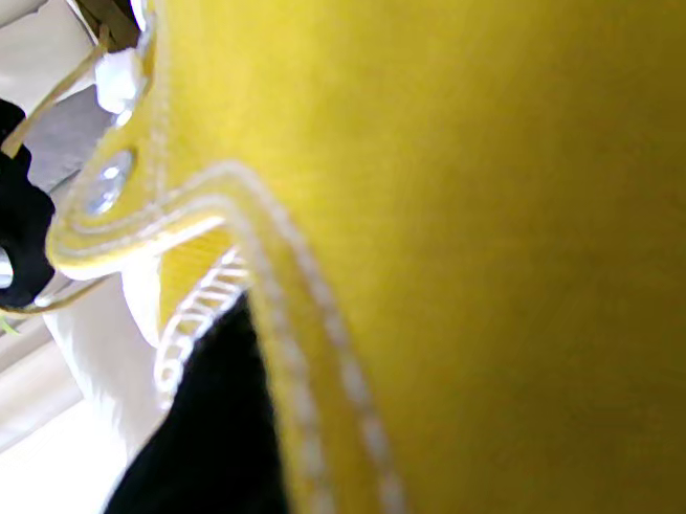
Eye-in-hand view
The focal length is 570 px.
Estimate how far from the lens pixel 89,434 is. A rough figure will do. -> roughly 53 centimetres
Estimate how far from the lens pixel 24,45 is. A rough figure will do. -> roughly 86 centimetres
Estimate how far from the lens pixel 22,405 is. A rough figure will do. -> roughly 55 centimetres
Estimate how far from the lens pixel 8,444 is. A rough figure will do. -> roughly 54 centimetres
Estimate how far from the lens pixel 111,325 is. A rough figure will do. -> roughly 55 centimetres
